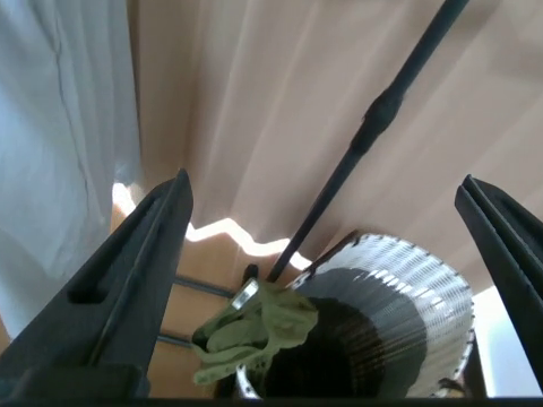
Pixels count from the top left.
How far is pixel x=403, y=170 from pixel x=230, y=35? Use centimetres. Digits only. 47.1
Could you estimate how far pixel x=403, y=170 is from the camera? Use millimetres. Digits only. 821
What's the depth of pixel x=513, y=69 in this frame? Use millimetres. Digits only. 608
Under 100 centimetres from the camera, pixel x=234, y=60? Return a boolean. True
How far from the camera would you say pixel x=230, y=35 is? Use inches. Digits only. 24.0
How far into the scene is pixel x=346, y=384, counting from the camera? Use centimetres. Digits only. 98.9
